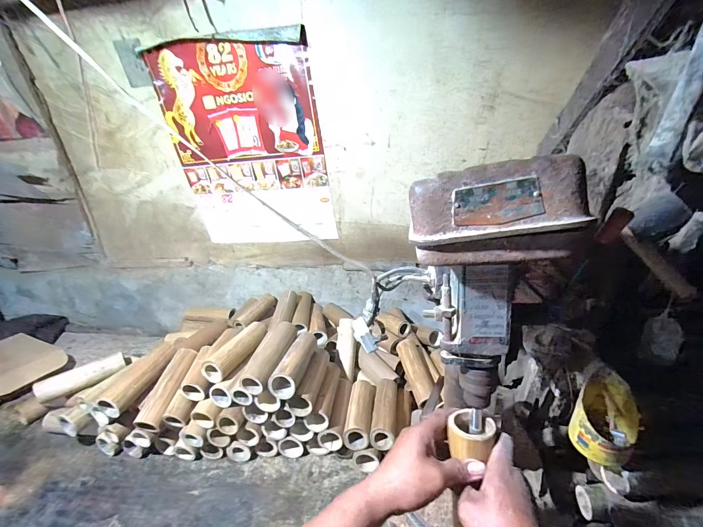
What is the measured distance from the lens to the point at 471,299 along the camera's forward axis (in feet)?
1.088

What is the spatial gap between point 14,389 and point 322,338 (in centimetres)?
88.8

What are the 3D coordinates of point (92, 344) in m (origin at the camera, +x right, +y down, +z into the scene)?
(-1.000, 0.315, 1.226)

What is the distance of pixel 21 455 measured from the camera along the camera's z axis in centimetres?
76.6

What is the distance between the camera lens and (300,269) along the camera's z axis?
1.145 m

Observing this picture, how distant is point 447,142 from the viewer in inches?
33.19

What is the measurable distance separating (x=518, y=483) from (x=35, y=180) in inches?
59.64

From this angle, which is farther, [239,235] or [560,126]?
[239,235]

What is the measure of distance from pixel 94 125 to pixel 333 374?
44.12 inches

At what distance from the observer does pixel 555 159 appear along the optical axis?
0.820 ft

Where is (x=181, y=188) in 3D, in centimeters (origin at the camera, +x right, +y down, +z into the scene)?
(-58.2, -25.7, 108.7)

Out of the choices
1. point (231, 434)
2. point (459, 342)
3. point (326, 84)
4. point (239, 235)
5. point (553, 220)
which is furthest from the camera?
point (239, 235)

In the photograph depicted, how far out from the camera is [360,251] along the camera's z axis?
1076 millimetres

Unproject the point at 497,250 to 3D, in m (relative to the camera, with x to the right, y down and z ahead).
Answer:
(0.128, -0.011, 0.278)

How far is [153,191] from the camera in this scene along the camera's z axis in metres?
1.122

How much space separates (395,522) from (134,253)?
117.9 centimetres

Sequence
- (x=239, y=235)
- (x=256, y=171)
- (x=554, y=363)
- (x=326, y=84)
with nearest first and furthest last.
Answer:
1. (x=554, y=363)
2. (x=326, y=84)
3. (x=256, y=171)
4. (x=239, y=235)

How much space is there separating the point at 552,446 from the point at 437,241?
777mm

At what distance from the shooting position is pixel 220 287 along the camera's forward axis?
4.013 ft

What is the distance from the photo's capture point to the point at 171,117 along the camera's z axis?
3.125 feet

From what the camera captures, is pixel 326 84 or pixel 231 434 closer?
pixel 231 434

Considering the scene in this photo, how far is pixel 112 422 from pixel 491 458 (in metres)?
0.775

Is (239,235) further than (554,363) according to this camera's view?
Yes
